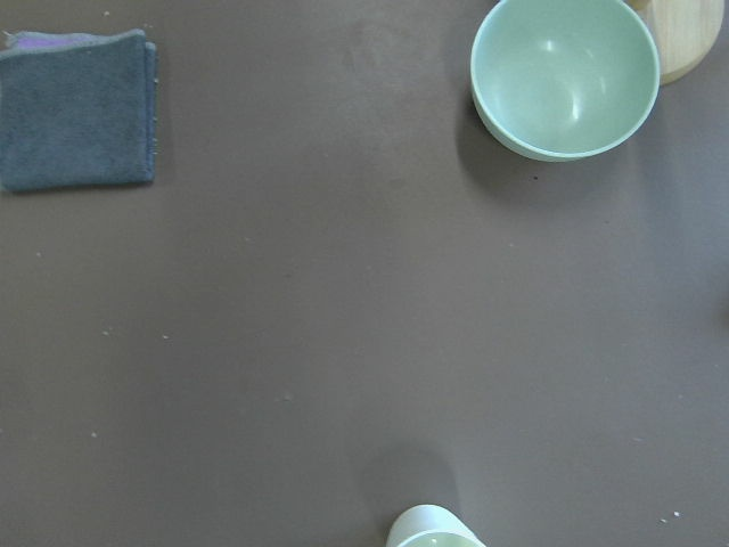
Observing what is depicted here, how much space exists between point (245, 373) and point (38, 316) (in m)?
0.17

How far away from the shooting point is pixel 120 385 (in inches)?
15.77

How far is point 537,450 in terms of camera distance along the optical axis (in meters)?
0.40

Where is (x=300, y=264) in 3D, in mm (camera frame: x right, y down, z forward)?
(-51, -5, 412)

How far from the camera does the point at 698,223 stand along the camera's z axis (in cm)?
41.5

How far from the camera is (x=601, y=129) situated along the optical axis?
394 millimetres

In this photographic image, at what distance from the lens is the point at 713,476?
0.39 meters

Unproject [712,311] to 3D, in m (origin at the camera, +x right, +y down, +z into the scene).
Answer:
(0.268, 0.031, 0.407)

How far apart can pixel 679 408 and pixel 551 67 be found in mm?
281

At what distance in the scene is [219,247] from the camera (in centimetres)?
41.3

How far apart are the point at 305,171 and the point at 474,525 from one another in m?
0.30

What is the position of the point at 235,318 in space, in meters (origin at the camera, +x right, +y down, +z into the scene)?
(-0.101, 0.036, 0.407)

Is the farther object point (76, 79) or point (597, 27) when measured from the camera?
point (76, 79)

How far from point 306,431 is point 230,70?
0.967 ft

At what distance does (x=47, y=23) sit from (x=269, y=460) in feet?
1.31

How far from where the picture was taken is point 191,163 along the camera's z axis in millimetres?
421

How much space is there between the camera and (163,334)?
40.5 cm

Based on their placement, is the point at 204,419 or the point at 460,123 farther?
the point at 460,123

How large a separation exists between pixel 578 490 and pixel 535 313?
134 millimetres

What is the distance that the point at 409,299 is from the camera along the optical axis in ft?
1.34
